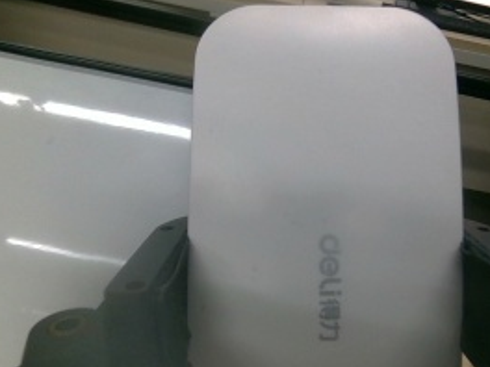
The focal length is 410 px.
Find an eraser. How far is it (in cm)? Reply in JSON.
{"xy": [322, 219], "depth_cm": 8.5}
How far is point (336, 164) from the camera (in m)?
0.085
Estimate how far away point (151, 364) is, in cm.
7.2
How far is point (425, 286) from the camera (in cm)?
8.5
